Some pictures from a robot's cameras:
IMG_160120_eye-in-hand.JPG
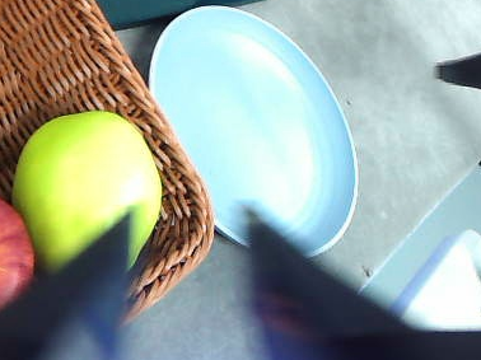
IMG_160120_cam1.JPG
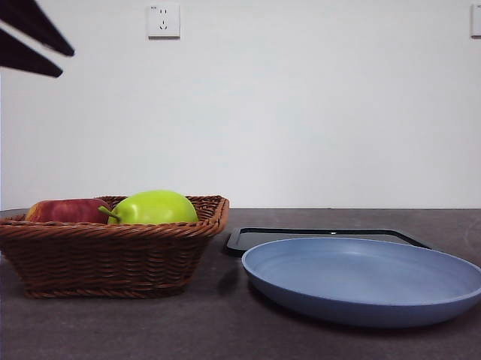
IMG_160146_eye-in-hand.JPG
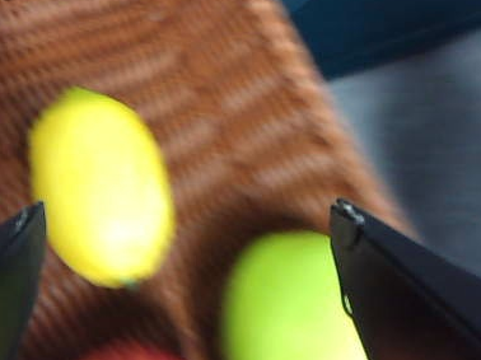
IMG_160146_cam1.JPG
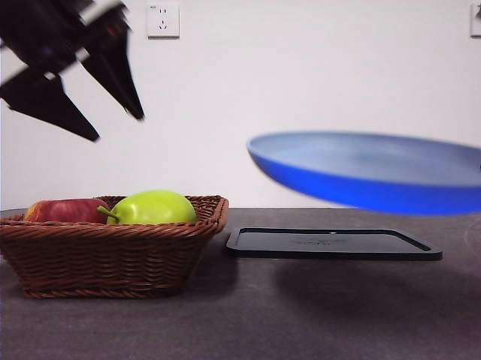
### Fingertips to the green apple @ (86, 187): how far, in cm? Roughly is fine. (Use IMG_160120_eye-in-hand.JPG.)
13 centimetres

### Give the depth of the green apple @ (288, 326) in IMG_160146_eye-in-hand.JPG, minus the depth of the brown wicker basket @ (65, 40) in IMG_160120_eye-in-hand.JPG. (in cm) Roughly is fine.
-12 centimetres

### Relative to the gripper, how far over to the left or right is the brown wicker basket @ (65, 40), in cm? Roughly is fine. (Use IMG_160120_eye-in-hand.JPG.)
7 centimetres left

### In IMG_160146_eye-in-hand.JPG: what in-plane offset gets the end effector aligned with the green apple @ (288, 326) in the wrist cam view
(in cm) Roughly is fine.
4 centimetres right, 8 centimetres down

